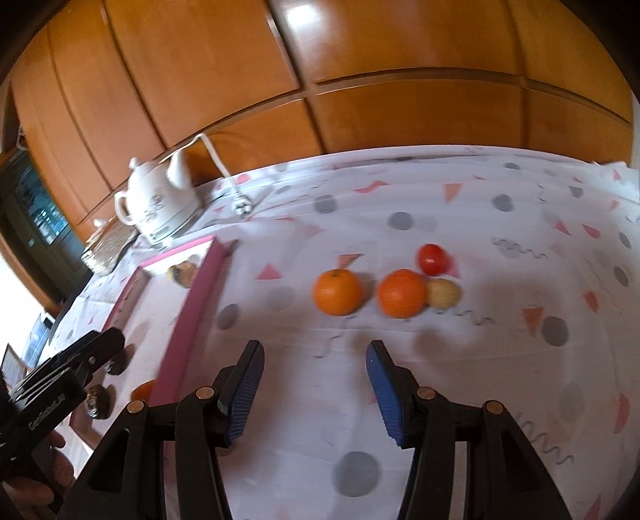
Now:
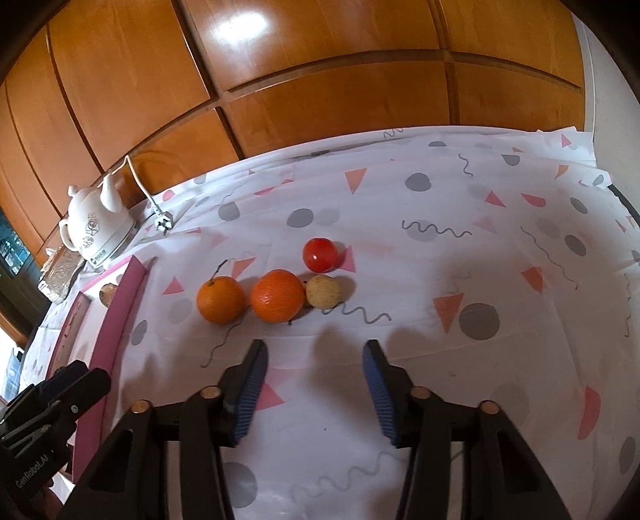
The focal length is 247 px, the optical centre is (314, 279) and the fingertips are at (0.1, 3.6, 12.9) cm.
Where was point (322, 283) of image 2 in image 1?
[445, 286]
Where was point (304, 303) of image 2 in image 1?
[423, 302]
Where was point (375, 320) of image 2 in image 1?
[482, 323]
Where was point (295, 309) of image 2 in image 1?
[417, 307]
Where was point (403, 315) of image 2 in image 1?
[502, 320]
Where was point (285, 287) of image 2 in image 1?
[415, 286]
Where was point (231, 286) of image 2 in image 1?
[351, 279]
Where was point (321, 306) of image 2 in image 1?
[440, 306]
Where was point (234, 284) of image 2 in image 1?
[355, 277]
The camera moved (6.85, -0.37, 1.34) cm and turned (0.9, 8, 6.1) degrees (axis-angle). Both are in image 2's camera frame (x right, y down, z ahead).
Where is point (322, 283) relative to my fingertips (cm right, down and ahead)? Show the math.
Same point in image 1: (445, 286)
Lens distortion: too large to triangulate
Depth ≈ 16.7 cm
Right of the camera = (x - centre x) * depth / focal length = (322 - 314) * 16.7 / 247 = 0.5 cm
Down from the camera = (y - centre y) * depth / focal length = (283 - 279) * 16.7 / 247 = 0.3 cm
Offset = (right, down, depth) - fingertips = (0.5, 0.3, 16.7) - (0.1, 3.6, 12.9) = (0.4, -3.3, 3.8) cm
Would closing now pinch that exact spot? no
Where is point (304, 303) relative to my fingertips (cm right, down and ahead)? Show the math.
Same point in image 1: (423, 302)
Lens distortion: too large to triangulate
Depth ≈ 17.2 cm
Right of the camera = (x - centre x) * depth / focal length = (304 - 314) * 17.2 / 247 = -0.7 cm
Down from the camera = (y - centre y) * depth / focal length = (303 - 279) * 17.2 / 247 = 1.7 cm
Offset = (right, down, depth) - fingertips = (-0.7, 1.7, 17.2) - (0.1, 3.6, 12.9) = (-0.8, -1.9, 4.3) cm
Would closing now pinch that exact spot? no
